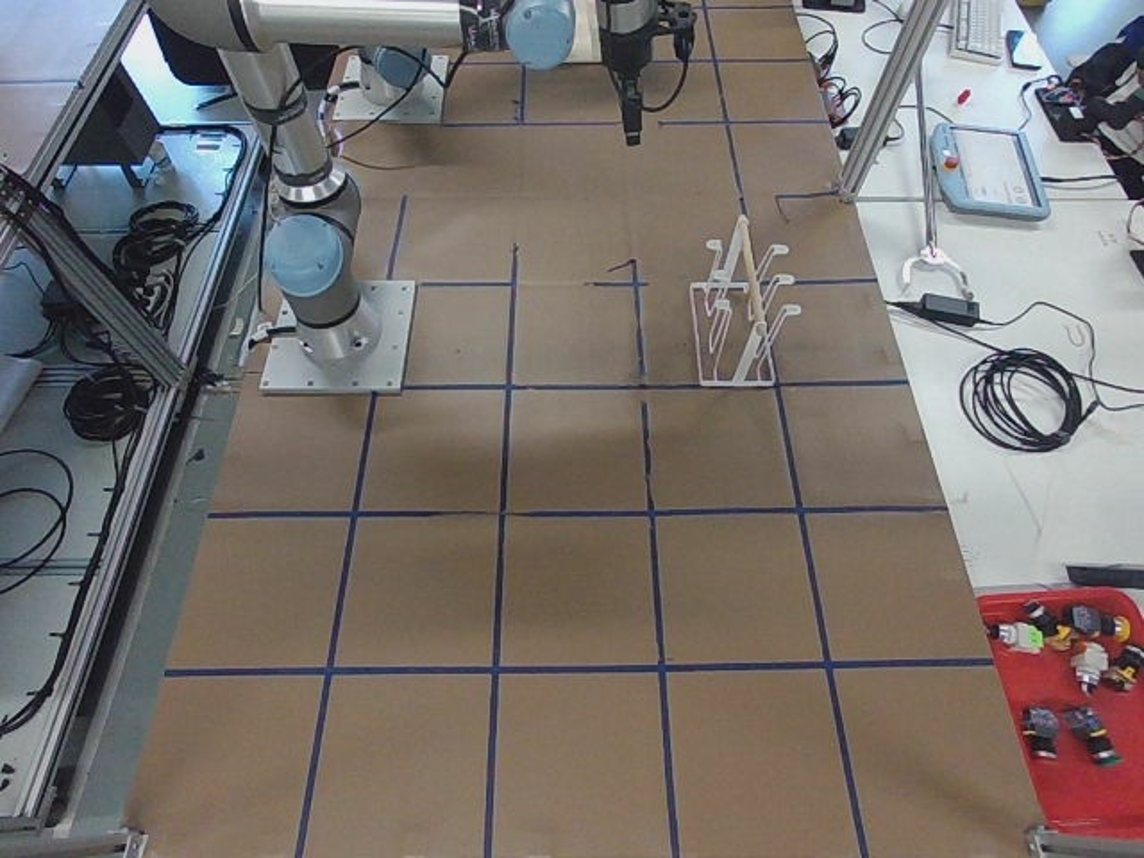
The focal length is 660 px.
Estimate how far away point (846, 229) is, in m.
1.360
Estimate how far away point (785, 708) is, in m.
0.916
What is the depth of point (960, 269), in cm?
139.7
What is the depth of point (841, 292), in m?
1.277
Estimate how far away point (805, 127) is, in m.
1.521
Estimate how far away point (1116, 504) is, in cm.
113.8
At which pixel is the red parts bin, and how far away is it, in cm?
(1071, 658), 100.1 cm
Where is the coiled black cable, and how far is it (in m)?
(1019, 399), 1.234 m
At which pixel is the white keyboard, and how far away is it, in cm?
(982, 38), 176.6 cm
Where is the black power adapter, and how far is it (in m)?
(962, 310), 1.330 m
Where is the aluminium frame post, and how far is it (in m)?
(916, 42), 1.104 m
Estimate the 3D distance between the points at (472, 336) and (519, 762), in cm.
71.7
